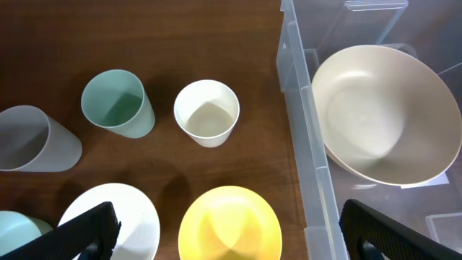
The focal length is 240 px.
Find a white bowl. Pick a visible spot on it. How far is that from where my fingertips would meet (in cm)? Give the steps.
Where the fingertips would meet: at (229, 213), depth ≈ 9.5 cm
White bowl: at (388, 113), depth ≈ 36.9 cm
Ahead = object depth - fingertip depth = 36.9 - 9.5 = 27.4 cm
Right of the fingertips ≈ 25.0 cm
Down from the fingertips ≈ -6.2 cm
Distance = √(ahead² + right² + down²) = √(27.4² + 25.0² + (-6.2)²) = 37.6 cm
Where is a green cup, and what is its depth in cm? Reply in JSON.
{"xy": [116, 104], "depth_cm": 34.0}
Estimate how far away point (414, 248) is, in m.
0.059
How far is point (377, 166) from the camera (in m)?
0.342
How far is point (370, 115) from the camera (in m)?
0.366
